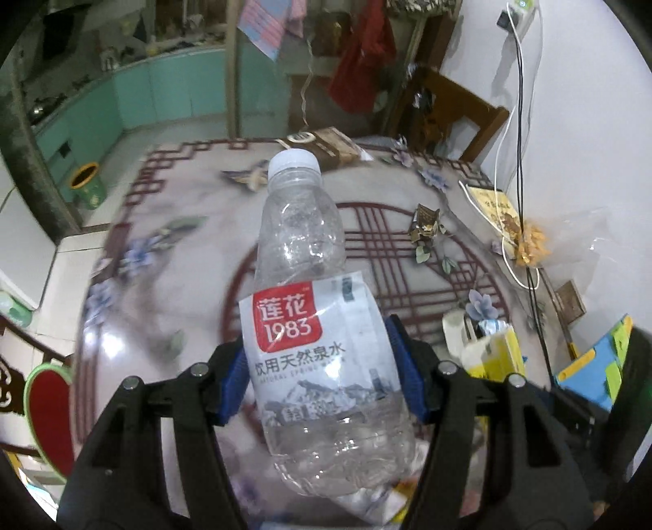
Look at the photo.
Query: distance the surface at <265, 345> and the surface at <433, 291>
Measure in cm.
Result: Estimated: 31.2 centimetres.
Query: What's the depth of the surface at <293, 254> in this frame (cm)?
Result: 10.7 centimetres from the camera.
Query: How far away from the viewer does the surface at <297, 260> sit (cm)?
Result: It's 10.5 centimetres away.
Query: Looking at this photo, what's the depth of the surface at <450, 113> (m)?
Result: About 0.653 metres.
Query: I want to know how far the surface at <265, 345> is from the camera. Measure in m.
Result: The depth is 0.087 metres.
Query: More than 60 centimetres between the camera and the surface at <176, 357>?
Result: no
